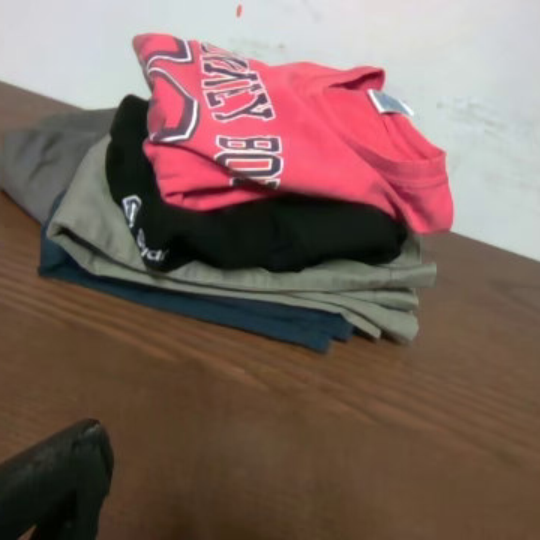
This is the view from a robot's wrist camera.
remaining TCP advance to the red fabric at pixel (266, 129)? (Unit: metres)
0.283 metres
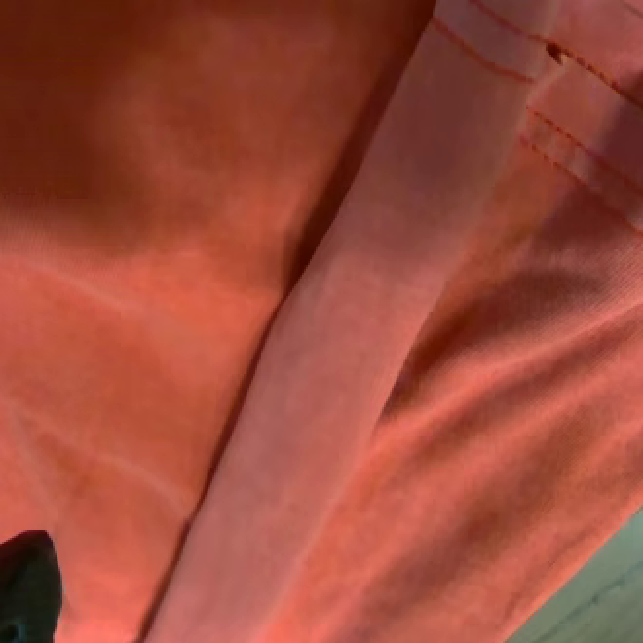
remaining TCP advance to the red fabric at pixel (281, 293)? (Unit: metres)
0.080 metres
